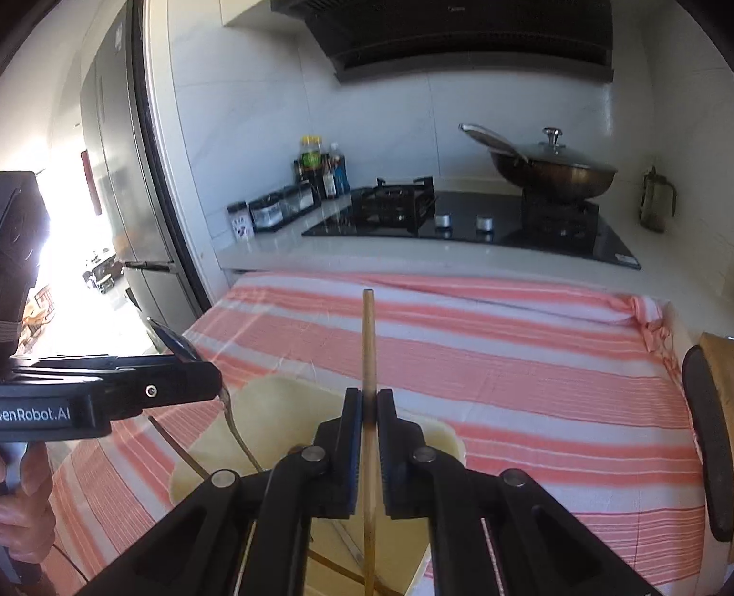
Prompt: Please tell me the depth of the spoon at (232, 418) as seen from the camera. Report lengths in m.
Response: 0.177 metres

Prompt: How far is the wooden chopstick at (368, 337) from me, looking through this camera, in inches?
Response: 5.6 inches

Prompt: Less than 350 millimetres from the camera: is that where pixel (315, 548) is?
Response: yes

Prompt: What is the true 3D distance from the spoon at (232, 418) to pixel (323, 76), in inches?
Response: 45.2 inches

